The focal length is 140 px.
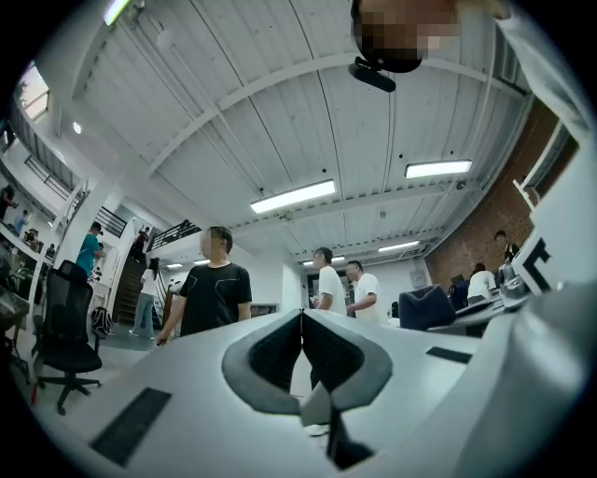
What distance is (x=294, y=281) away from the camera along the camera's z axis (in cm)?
431.0

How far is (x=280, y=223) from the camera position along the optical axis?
263.3cm

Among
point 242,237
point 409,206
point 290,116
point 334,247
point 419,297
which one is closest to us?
point 419,297

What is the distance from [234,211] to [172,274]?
4.918 m

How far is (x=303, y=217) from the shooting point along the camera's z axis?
98.91 inches

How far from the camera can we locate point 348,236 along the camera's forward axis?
3.632 meters

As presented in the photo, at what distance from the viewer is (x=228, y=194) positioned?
2.196 meters

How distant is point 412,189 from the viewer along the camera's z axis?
2029mm

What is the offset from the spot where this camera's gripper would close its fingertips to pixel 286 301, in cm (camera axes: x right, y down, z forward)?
(-32.1, 155.9, 338.1)

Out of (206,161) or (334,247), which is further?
(334,247)

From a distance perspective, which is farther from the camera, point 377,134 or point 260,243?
point 260,243

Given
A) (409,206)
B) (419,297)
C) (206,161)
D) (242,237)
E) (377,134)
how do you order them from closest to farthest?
1. (419,297)
2. (377,134)
3. (206,161)
4. (409,206)
5. (242,237)

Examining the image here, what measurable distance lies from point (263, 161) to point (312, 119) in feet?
2.661

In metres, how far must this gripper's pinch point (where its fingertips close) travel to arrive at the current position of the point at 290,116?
1.792

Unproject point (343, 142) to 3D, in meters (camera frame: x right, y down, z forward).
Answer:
(0.564, -1.227, 1.498)

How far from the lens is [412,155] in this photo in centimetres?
152.2

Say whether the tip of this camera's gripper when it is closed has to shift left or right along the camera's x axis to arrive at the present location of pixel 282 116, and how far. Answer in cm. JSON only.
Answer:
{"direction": "left", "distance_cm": 18.8}

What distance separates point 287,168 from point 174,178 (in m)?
1.896

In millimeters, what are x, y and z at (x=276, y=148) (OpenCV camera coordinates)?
(-279, -1147, 1562)

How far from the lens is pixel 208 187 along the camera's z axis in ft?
6.568

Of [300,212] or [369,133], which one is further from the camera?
[300,212]

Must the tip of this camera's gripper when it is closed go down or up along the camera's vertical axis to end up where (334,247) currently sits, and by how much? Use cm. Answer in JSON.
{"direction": "down", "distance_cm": 19.1}

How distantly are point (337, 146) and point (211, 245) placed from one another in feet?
5.828

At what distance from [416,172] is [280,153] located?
5.852ft

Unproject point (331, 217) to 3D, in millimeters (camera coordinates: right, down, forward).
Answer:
(695, -485, 2881)

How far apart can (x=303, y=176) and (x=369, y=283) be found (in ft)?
5.474

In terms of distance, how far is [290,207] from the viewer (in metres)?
2.564
